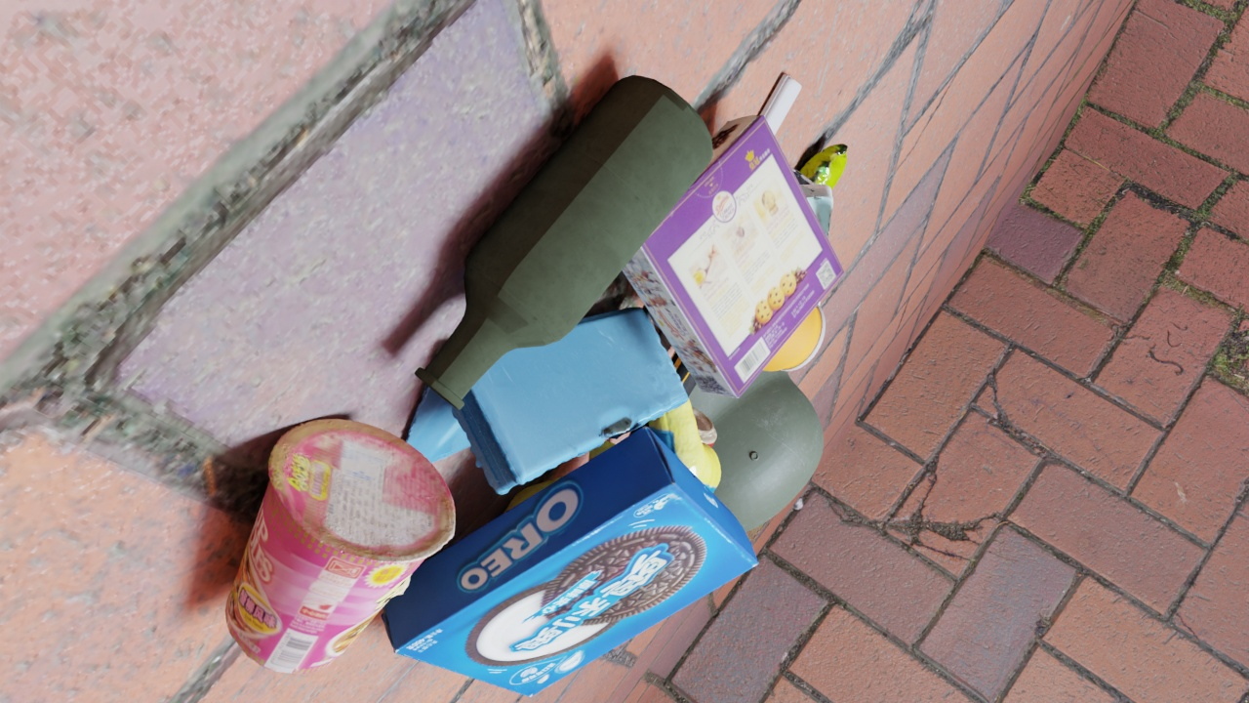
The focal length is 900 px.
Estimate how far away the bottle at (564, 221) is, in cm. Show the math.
Edge pixels: (680, 97), (436, 393)
True size ~ 21.4 cm
Size in the image = sqrt((680 - 436)**2 + (393 - 97)**2) = 384 px
Depth = focal length * true size / size in the image = 900 * 21.4 / 384 = 50.2 cm
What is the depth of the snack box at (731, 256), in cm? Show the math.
Edge pixels: (763, 118), (731, 396)
True size ~ 20.1 cm
Size in the image = sqrt((763 - 731)**2 + (396 - 118)**2) = 280 px
Depth = focal length * true size / size in the image = 900 * 20.1 / 280 = 64.6 cm
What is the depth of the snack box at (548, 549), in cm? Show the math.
Edge pixels: (399, 653), (691, 473)
True size ~ 26.8 cm
Size in the image = sqrt((691 - 399)**2 + (653 - 473)**2) = 343 px
Depth = focal length * true size / size in the image = 900 * 26.8 / 343 = 70.3 cm
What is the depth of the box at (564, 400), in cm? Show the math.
Edge pixels: (415, 449), (655, 329)
True size ~ 19.0 cm
Size in the image = sqrt((655 - 415)**2 + (449 - 329)**2) = 268 px
Depth = focal length * true size / size in the image = 900 * 19.0 / 268 = 63.8 cm
